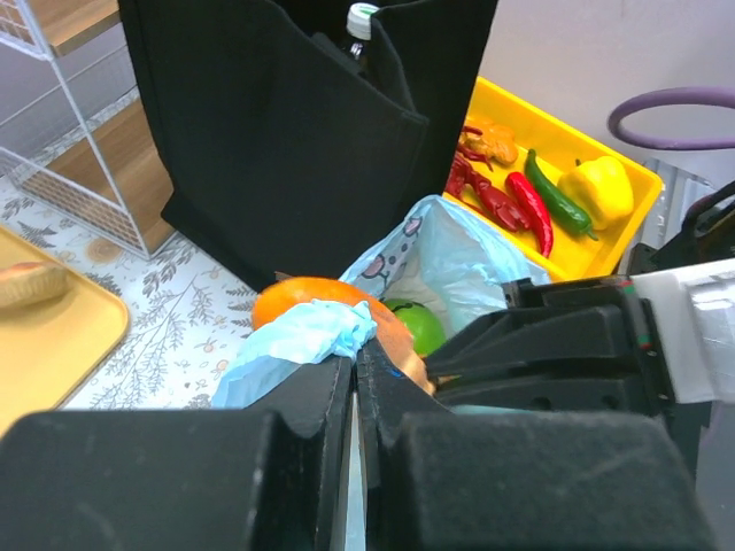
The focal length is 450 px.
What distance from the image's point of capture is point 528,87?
0.69m

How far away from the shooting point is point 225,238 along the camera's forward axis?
1.574ft

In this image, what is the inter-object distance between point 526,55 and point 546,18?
5.5 cm

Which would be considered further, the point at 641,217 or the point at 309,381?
the point at 641,217

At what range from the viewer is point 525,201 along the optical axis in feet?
1.89

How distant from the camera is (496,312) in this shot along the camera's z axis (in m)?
0.27

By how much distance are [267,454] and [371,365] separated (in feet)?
0.23

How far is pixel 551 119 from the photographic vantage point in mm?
621

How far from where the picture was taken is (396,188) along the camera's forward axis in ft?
0.91

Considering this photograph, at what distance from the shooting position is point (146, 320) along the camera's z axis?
462 millimetres

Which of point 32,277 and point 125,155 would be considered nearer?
point 32,277

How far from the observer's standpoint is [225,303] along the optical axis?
483mm

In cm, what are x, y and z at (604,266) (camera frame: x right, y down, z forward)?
(28.1, -1.5, 51.0)

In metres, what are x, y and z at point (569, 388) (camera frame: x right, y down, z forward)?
(0.099, 0.051, 0.211)

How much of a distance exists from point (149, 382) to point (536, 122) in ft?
1.94

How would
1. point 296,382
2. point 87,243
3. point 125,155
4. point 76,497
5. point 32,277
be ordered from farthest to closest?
point 125,155 > point 87,243 > point 32,277 > point 296,382 > point 76,497

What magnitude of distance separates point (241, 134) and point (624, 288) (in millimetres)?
280

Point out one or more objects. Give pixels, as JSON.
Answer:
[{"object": "round green vegetable", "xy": [416, 324]}]
